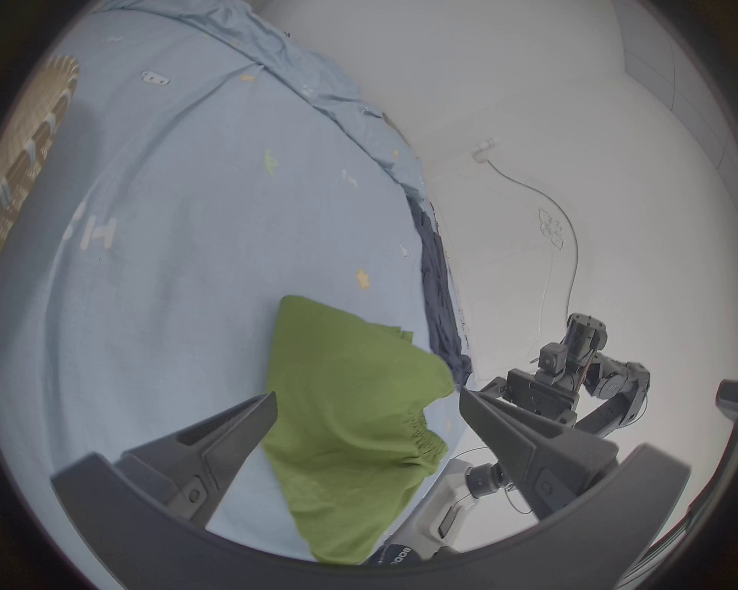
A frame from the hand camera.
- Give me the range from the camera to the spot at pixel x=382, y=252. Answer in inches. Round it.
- 16 in
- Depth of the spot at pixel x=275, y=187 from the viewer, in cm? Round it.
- 23 cm
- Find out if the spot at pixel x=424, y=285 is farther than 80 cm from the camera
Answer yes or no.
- No
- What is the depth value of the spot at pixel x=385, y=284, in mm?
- 387 mm
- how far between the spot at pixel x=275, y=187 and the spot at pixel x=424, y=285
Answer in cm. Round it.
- 46 cm
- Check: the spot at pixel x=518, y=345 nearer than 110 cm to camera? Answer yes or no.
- Yes
